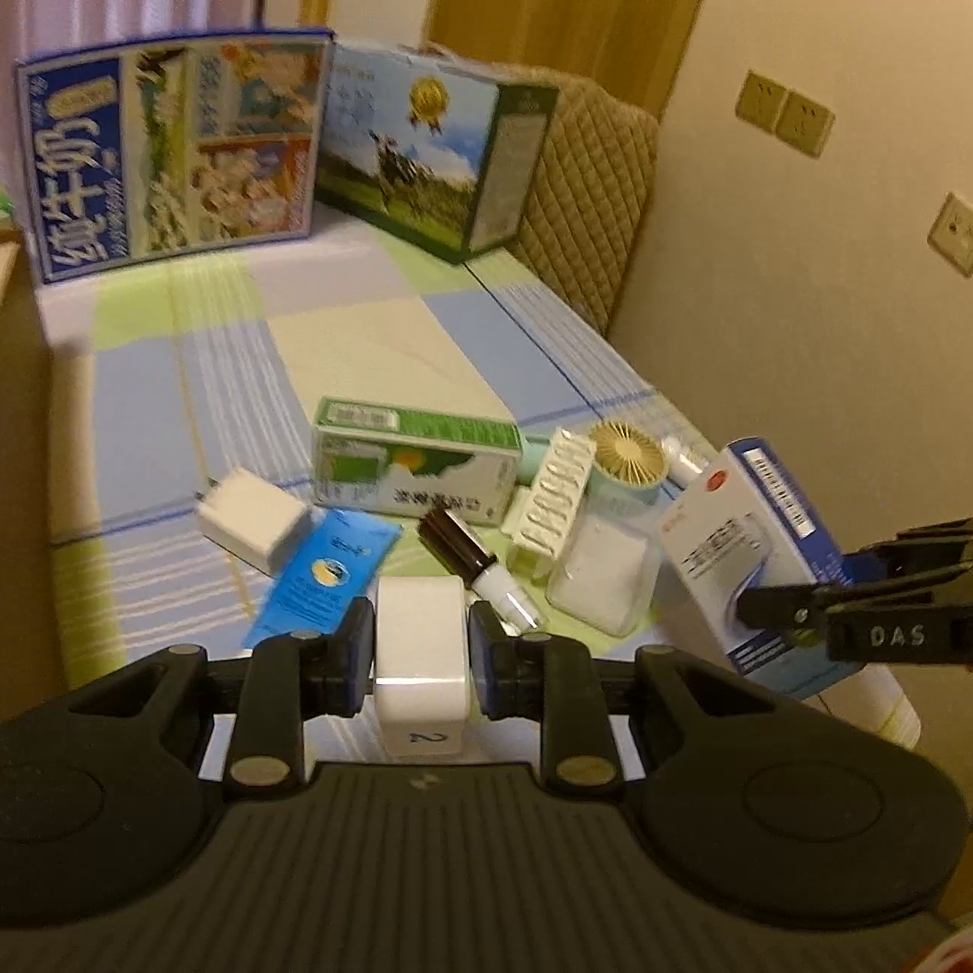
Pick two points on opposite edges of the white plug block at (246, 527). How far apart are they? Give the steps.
Real span ≈ 4.2 cm
Edge pixels: (230, 553), (274, 486)
Span in pixels = √((274 − 230)² + (553 − 486)²) = 80 px
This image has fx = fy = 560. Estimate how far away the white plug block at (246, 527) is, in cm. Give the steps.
Distance from the camera = focal length × real span ÷ span in pixels = 560 × 4.2 ÷ 80 = 29.4 cm
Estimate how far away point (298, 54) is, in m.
0.355
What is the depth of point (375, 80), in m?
0.443
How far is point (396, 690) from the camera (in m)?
0.118
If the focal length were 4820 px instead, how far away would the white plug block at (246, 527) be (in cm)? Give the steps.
Distance from the camera = focal length × real span ÷ span in pixels = 4820 × 4.2 ÷ 80 = 253.1 cm
